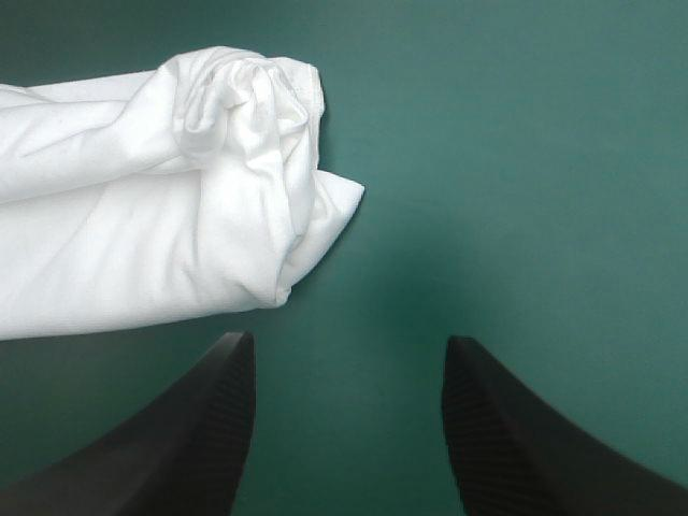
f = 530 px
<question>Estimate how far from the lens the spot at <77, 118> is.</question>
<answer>About 272 mm.</answer>
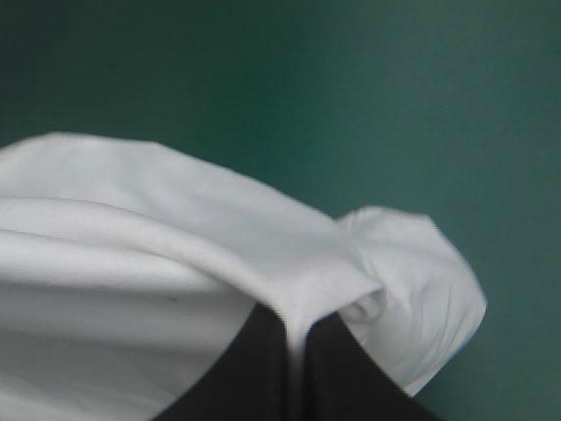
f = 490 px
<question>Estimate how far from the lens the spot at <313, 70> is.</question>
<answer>About 441 mm.</answer>
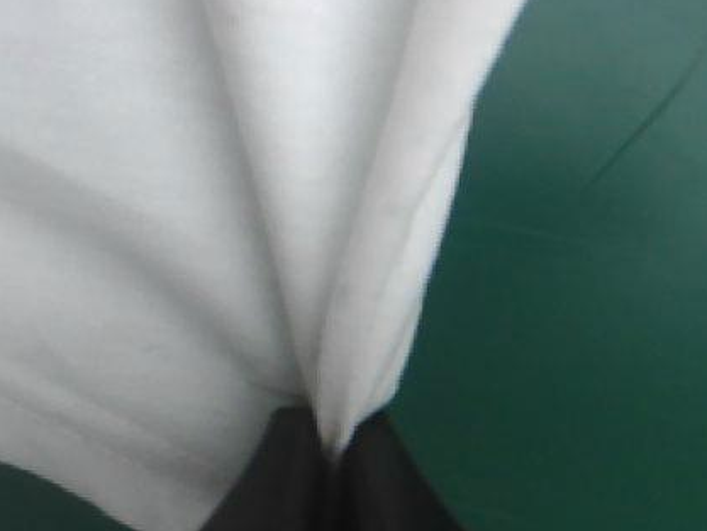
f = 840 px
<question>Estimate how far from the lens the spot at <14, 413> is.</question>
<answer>About 137 mm.</answer>
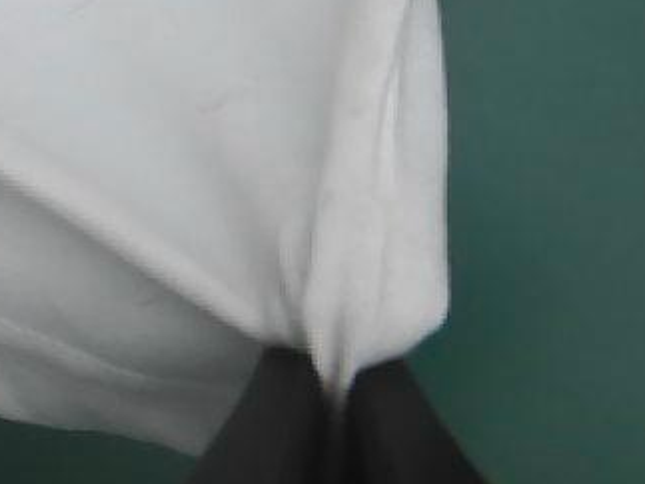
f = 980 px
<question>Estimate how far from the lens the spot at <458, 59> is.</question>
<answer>About 247 mm.</answer>
